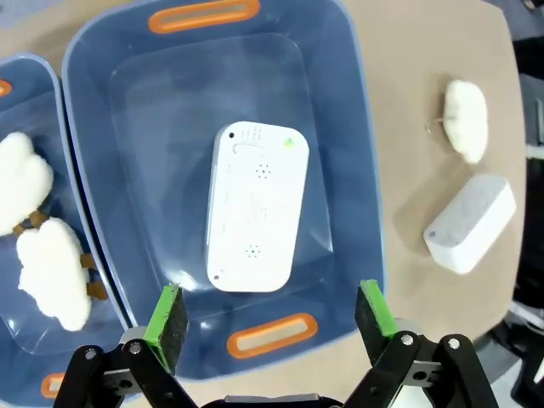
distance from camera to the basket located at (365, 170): 23 cm.
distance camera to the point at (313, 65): 26 cm.
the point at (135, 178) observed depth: 26 cm.
